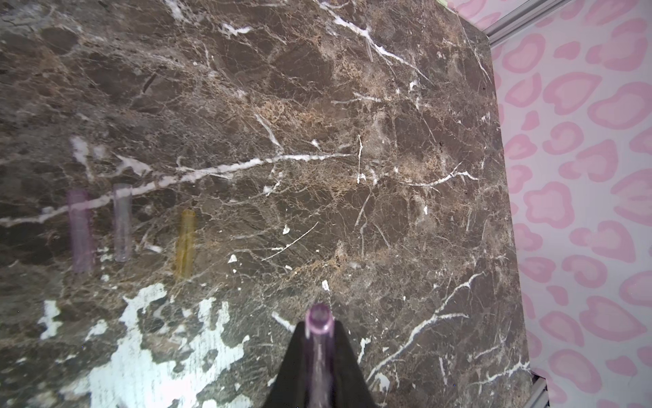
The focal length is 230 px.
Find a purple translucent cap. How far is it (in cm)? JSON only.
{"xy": [320, 322], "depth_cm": 8.2}
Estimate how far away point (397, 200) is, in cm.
29.9
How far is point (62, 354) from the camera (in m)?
0.135
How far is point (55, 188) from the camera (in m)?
0.140
